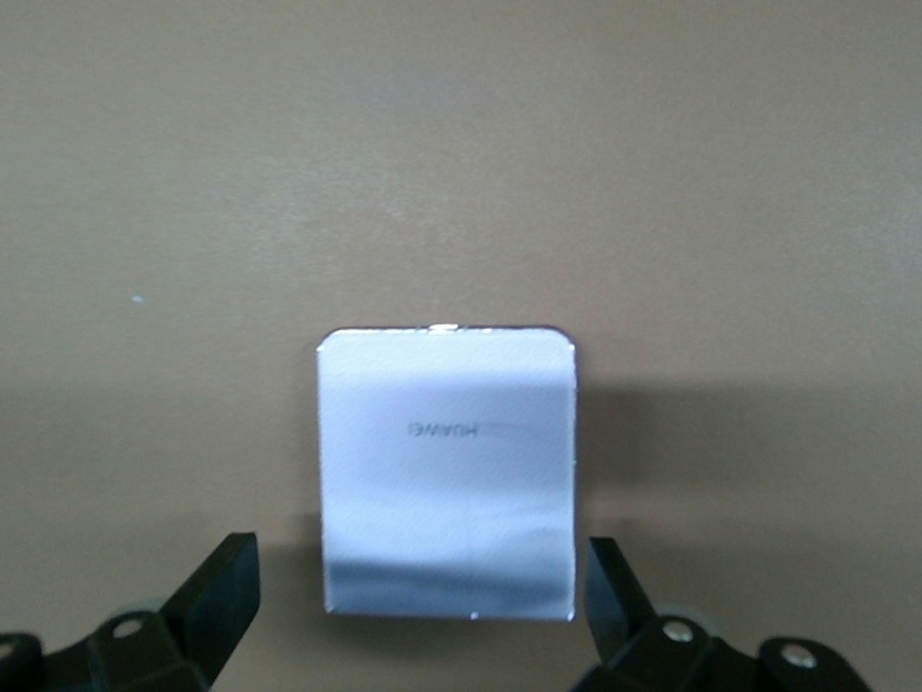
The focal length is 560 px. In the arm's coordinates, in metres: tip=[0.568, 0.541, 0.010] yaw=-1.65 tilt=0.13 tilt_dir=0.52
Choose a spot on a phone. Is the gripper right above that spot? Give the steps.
Phone: pixel (448, 475)
Where the gripper would land: (427, 551)
Gap right in the image ≈ 0.007 m
Gap up in the image ≈ 0.024 m
Image right, in the arm's axes = (cos(yaw), sin(yaw)) = (cos(-1.65), sin(-1.65)) = (-0.079, -0.997)
Image up, in the arm's axes = (-sin(yaw), cos(yaw)) = (0.997, -0.079)
Move = gap right * image right + gap up * image up = 0.007 * (-0.079, -0.997) + 0.024 * (0.997, -0.079) = (0.023, -0.009) m
New position = tip + move = (0.568, 0.541) + (0.023, -0.009) = (0.591, 0.532) m
Length of the move = sqrt(0.023^2 + (-0.009)^2) = 0.025 m
Lined up (within 0.02 m)? 0.025 >= 0.02, so no
